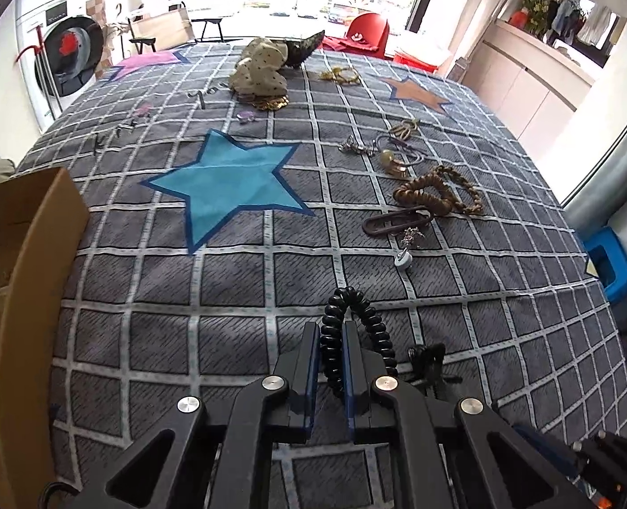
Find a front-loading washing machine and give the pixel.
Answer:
(63, 59)

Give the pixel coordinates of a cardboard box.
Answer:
[30,239]

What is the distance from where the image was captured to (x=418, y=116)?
12.06 inches

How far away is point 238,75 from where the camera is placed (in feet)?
0.855

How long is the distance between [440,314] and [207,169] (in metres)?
0.200

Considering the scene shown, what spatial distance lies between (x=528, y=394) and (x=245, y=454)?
198 millimetres

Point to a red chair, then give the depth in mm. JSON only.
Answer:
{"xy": [368, 30], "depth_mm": 1266}

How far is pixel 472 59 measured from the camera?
1.411 meters

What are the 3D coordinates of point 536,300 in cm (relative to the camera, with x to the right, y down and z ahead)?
(19.3, 4.0, 17.9)

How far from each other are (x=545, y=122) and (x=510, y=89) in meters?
0.393

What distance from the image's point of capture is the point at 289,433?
66 millimetres

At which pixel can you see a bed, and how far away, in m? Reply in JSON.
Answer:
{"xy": [149, 333], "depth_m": 0.129}

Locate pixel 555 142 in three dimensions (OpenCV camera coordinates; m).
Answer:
(1.213, -0.586, 0.902)

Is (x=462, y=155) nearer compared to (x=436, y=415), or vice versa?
(x=436, y=415)

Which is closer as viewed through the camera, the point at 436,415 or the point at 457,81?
the point at 436,415

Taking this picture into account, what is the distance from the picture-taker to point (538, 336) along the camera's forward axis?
16.1 cm

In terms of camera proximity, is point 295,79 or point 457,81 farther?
point 457,81

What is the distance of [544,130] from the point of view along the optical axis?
3.152ft

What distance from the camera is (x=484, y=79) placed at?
53.29 inches

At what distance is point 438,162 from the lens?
0.253 meters

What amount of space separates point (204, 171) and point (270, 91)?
144 mm

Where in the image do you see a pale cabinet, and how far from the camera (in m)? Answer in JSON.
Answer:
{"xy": [530, 78], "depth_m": 0.975}
